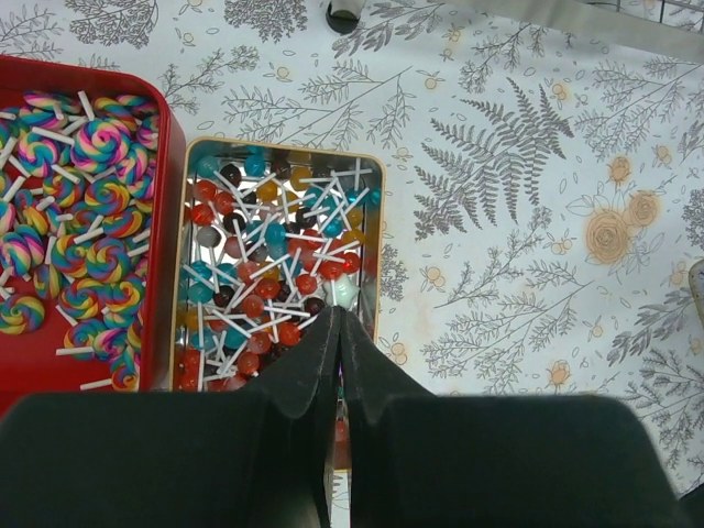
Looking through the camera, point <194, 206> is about 10.7 in away.
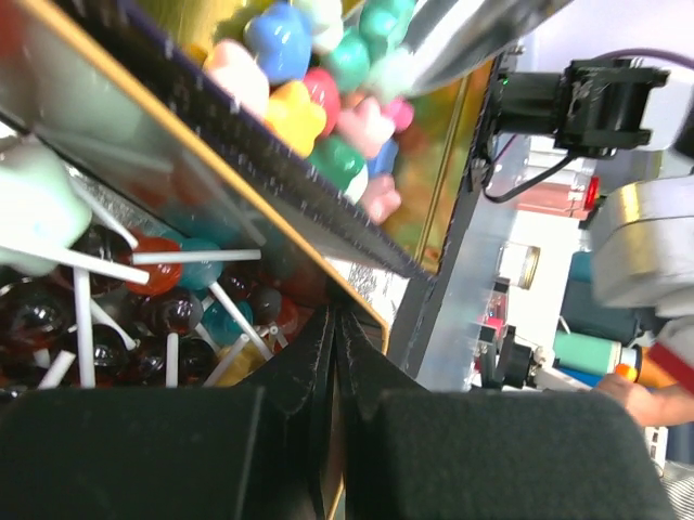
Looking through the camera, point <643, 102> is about 14.5 in away.
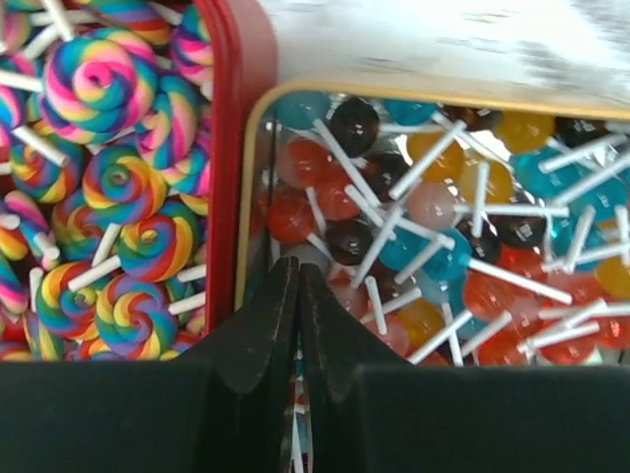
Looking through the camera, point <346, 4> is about 5.5 in away.
